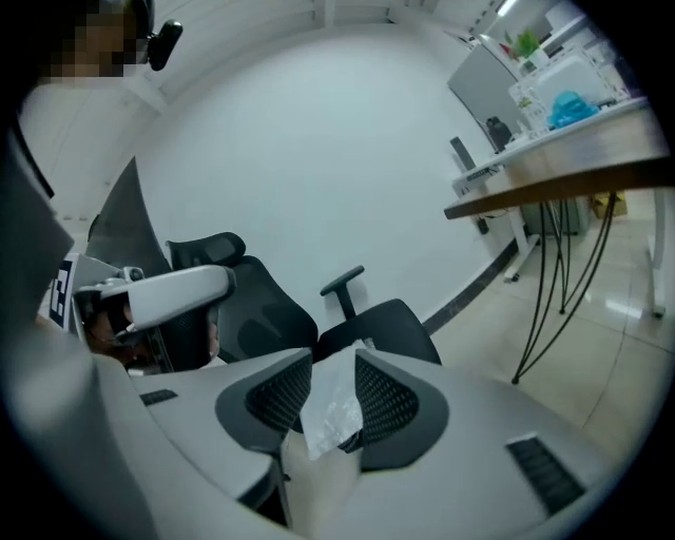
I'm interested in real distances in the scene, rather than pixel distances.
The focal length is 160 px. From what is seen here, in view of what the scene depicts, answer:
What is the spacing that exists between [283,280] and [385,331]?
1.840 ft

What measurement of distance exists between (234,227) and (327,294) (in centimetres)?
63.4

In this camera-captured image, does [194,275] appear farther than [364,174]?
No

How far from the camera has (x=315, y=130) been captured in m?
0.727

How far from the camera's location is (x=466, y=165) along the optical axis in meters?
0.692

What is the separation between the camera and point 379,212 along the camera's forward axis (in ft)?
2.614

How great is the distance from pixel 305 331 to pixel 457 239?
1.003 metres

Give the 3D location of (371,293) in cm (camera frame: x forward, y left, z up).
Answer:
(84.6, -19.5, -13.5)

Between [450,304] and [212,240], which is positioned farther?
[450,304]

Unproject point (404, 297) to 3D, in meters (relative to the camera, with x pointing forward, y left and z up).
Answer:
(0.857, -0.391, -0.165)

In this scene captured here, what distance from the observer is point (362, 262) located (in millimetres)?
823

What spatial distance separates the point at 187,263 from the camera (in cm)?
48.7

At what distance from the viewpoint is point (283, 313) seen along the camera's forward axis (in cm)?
65.6

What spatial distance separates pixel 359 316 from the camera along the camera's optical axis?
73.2 cm

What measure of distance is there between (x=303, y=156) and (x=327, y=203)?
0.987 feet

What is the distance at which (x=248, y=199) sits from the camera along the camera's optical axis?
764 millimetres

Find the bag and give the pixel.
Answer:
(333, 410)
